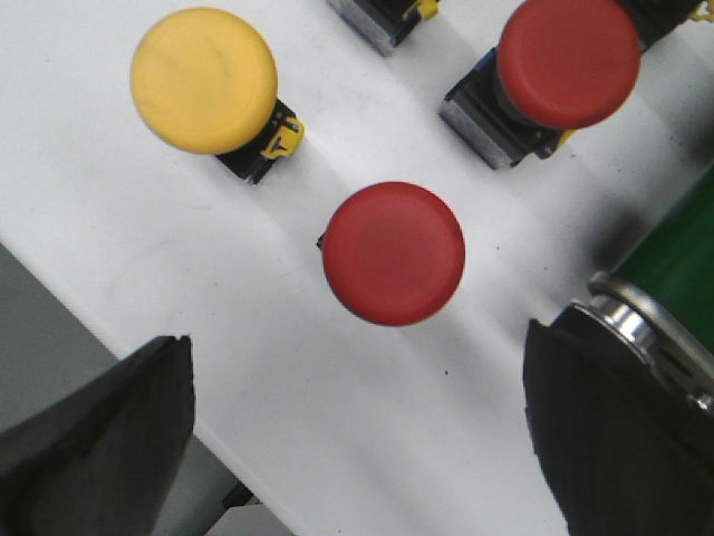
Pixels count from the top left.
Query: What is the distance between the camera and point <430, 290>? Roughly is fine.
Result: It's about 14 cm away.
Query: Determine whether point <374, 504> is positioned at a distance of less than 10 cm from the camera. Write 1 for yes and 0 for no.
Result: 0
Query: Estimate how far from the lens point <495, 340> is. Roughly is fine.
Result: Maybe 22 cm.
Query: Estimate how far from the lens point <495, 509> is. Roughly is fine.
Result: Depth: 22 cm.
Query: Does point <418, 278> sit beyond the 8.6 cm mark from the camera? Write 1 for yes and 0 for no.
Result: 1
